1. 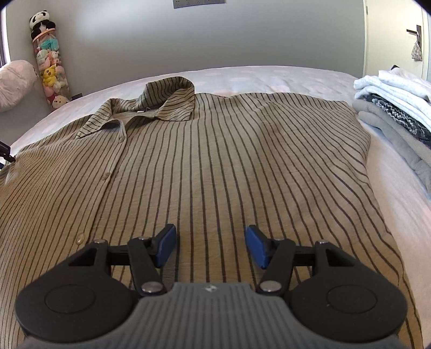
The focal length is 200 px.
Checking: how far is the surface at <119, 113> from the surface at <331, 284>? 48.9 cm
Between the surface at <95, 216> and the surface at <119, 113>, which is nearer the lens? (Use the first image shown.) The surface at <95, 216>
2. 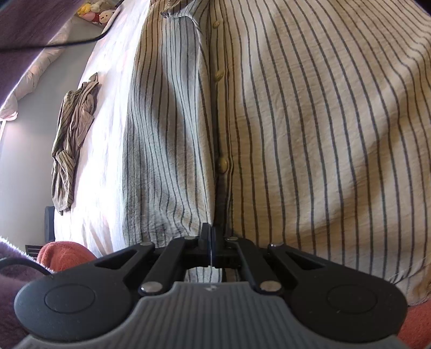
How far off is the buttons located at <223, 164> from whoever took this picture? 17.6 cm
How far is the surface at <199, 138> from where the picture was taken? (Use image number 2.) 17.6 cm
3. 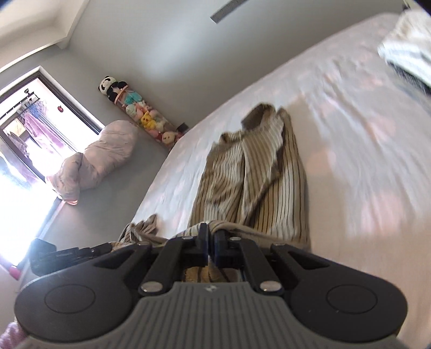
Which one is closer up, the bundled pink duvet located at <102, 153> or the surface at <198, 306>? The surface at <198, 306>
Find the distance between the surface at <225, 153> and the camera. 63.6 cm
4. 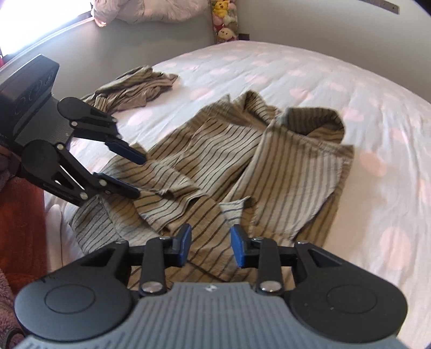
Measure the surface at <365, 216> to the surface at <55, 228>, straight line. 53.5 cm
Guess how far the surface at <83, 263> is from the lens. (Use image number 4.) 6.8 cm
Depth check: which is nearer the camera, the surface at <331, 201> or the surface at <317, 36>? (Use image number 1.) The surface at <331, 201>
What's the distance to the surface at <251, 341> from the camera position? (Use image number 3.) 4.0 cm
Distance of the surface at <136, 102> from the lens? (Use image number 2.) 25.8 cm
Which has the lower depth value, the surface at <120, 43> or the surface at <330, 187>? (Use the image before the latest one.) The surface at <330, 187>
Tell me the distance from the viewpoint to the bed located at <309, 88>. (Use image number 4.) 51.6 cm
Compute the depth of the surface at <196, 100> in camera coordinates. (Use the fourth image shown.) 51.4 cm
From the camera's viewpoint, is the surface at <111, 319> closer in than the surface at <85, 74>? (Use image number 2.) Yep
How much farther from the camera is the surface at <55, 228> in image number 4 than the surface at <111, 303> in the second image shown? 26.0 cm
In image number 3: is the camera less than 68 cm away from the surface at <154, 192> Nope
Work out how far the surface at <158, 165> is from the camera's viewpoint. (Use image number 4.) 31.5 cm
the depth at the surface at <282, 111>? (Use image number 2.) 14.9 cm
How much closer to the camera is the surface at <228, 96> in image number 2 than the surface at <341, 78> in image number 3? 27.6 cm
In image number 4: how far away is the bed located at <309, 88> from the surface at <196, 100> 34.0 cm
